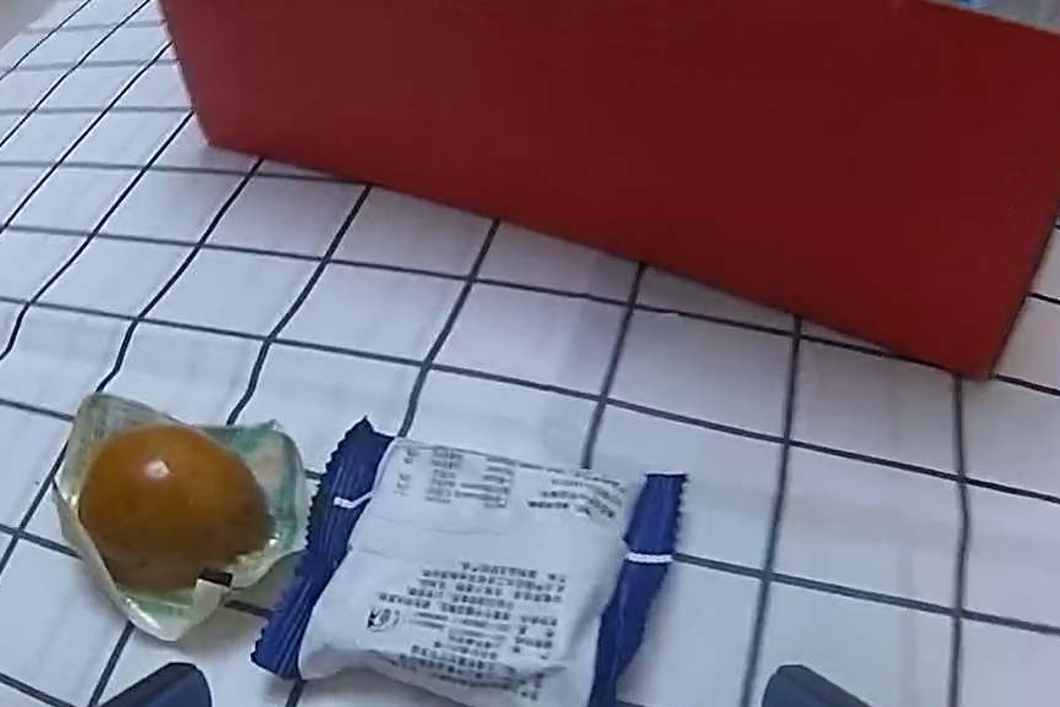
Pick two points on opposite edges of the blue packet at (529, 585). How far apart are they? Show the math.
Physical size ≈ 7.7 cm
Opposite edges: (308, 541), (649, 610)
Size in the image = sqrt((649 - 308)^2 + (610 - 541)^2) = 348 px
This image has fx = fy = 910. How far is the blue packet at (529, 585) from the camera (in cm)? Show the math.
Distance from the camera = focal length * physical size / size in the image = 910 * 7.7 / 348 = 20.1 cm
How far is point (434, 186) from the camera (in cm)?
28.2
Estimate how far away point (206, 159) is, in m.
0.32
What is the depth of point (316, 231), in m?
0.29
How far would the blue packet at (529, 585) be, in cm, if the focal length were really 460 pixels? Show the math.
Distance from the camera = focal length * physical size / size in the image = 460 * 7.7 / 348 = 10.2 cm
